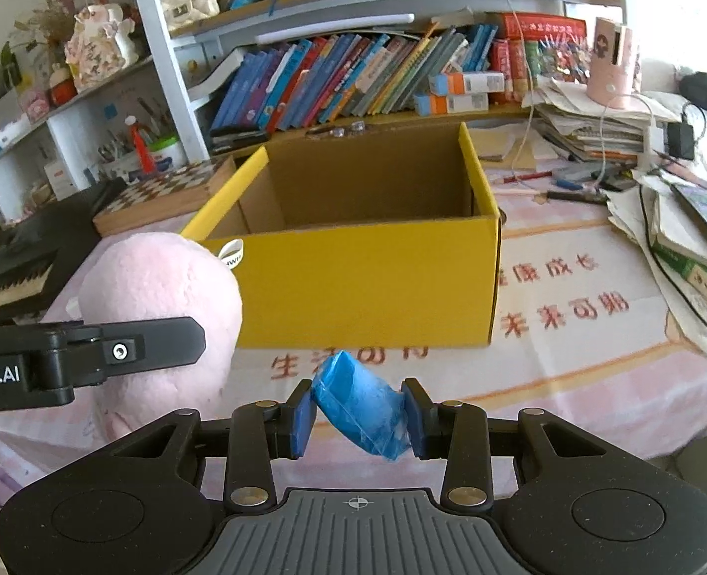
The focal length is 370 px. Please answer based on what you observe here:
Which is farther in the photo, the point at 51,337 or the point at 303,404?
the point at 303,404

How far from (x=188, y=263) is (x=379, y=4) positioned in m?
0.754

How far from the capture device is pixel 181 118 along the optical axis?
626mm

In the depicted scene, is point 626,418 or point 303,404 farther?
point 626,418

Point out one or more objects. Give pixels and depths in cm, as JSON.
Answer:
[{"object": "small blue wrapped packet", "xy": [359, 402], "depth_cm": 12.1}, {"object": "box", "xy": [359, 278], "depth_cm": 24.6}]

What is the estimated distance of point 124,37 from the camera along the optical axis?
1.693ft

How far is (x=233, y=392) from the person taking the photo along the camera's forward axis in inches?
11.46

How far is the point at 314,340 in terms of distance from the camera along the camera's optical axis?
11.83 inches

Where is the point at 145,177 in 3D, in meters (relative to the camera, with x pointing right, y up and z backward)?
(-0.515, 0.274, -0.788)

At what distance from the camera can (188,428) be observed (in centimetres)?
7.7

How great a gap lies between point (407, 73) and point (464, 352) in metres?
0.611

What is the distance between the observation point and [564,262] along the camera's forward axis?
33.8 cm

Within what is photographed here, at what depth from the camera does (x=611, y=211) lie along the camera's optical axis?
1.193 ft

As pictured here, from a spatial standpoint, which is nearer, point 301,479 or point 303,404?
point 303,404

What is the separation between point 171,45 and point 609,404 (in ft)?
2.725

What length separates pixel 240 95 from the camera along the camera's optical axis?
68.4cm

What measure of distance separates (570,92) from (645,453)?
61.7cm

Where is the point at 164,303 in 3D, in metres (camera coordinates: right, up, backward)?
(-0.074, -0.006, -0.133)
